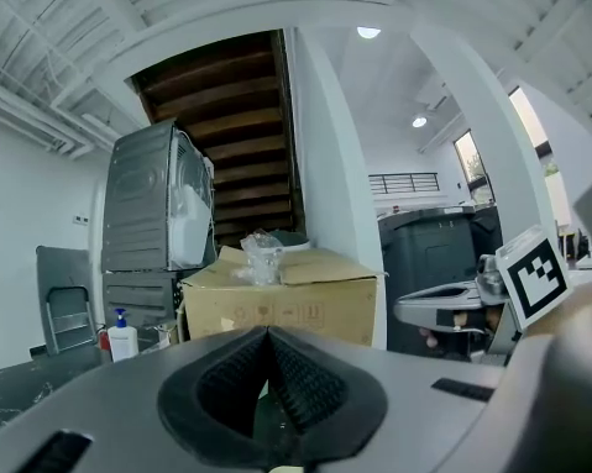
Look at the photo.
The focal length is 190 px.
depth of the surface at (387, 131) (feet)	15.6
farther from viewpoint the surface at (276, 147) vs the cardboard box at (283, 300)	surface at (276, 147)
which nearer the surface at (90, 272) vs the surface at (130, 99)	surface at (130, 99)
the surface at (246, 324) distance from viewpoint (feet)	1.4
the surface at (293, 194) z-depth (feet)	6.8
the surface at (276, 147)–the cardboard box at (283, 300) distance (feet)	5.2
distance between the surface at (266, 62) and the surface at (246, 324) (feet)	5.8
